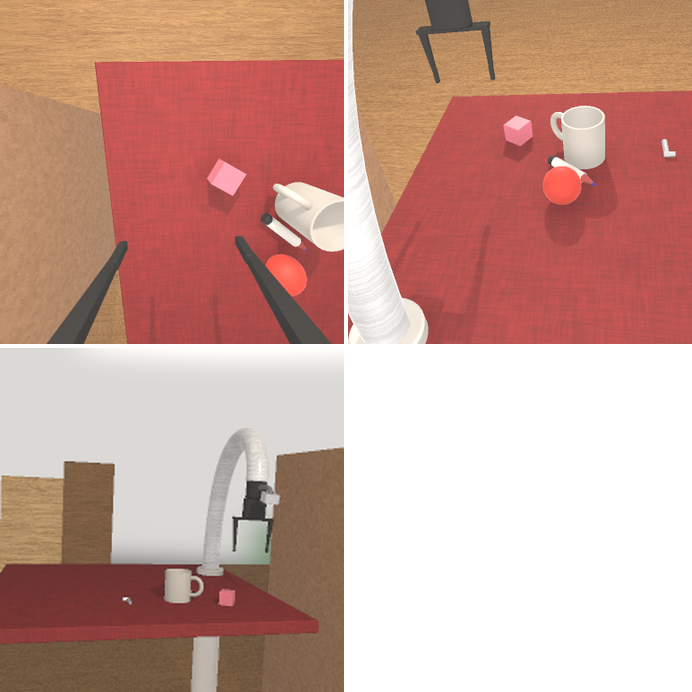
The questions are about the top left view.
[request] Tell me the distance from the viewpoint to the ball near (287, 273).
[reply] Approximately 25 cm.
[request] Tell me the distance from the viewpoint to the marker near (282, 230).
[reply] Approximately 27 cm.
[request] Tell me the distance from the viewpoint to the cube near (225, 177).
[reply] Approximately 24 cm.
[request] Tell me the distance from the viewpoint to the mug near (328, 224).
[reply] Approximately 24 cm.
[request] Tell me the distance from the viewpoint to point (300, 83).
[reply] Approximately 24 cm.
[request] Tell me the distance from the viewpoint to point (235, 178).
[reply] Approximately 24 cm.
